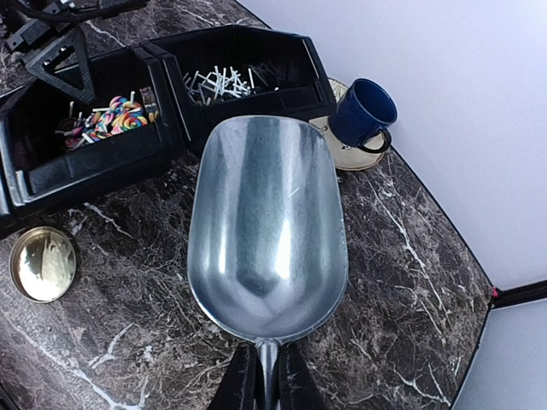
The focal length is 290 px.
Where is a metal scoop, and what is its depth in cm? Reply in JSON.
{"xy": [268, 251], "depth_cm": 11.0}
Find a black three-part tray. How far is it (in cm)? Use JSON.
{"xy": [44, 177], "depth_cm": 14.3}
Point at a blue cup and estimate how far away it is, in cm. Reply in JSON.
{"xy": [365, 113], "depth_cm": 39.3}
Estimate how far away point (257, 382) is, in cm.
7.6
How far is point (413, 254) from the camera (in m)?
0.453
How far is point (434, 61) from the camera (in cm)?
40.1
